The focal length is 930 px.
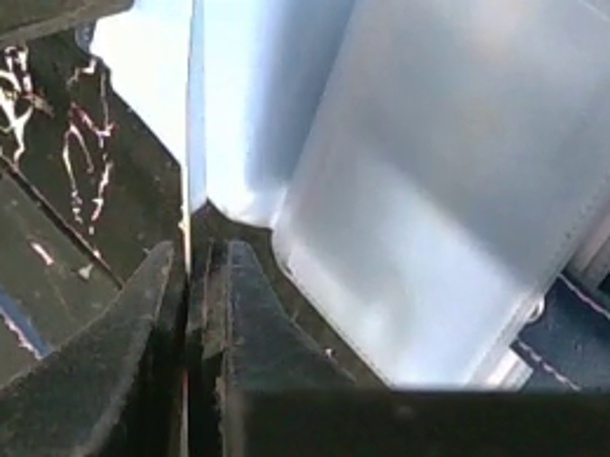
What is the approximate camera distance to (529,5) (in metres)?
0.143

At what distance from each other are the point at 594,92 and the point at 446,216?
0.039m

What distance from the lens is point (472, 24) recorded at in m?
0.151

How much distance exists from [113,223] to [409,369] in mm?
125

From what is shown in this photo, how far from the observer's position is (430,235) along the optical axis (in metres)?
0.174

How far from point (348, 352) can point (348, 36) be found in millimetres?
87

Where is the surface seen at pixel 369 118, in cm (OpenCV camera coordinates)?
(1.2, -2.1, 17.5)

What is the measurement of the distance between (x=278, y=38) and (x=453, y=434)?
0.150 metres

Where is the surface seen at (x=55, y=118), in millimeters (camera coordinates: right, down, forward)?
(-78, -34, 281)

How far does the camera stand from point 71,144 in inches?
11.00

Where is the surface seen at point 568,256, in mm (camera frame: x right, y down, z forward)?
(43, 4, 154)

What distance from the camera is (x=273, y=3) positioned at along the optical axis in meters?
0.181

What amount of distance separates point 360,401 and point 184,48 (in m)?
0.173

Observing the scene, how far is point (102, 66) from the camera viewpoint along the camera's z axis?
0.252 m

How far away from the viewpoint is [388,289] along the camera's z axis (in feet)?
0.610

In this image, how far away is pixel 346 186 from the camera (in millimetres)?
186

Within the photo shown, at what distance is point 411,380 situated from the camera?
18.9 centimetres
